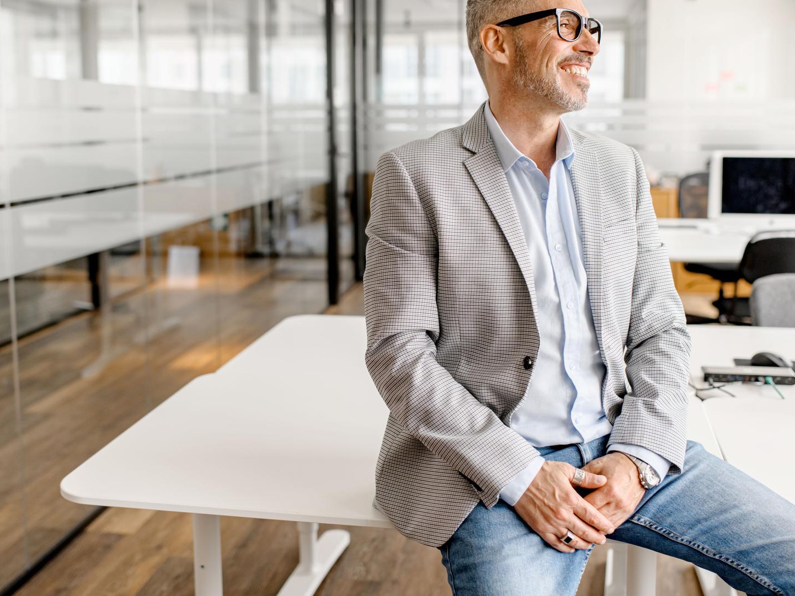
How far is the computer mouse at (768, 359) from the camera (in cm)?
219.7
